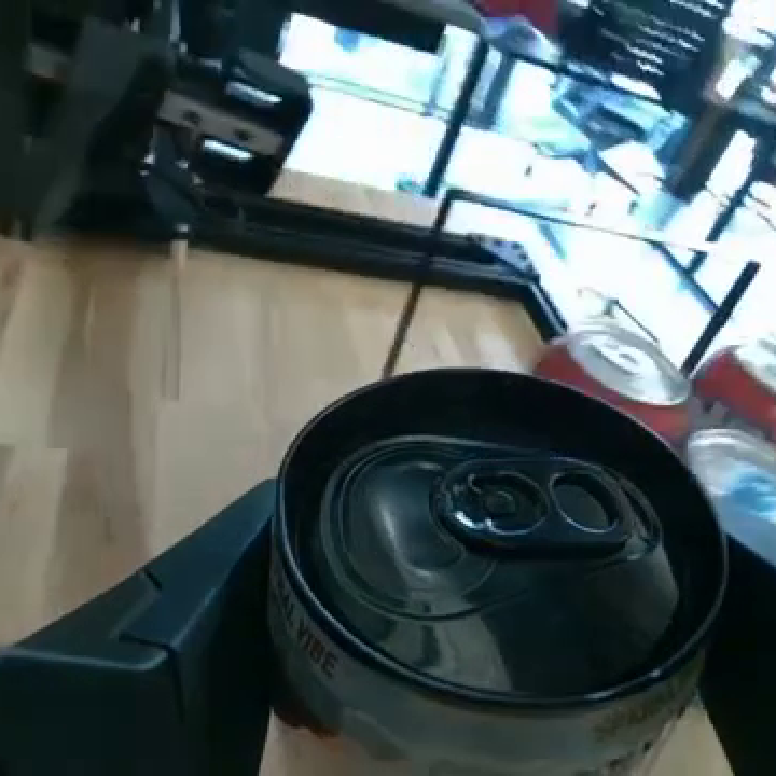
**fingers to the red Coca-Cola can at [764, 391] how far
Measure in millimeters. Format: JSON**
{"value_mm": 253}

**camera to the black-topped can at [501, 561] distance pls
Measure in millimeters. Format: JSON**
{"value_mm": 79}

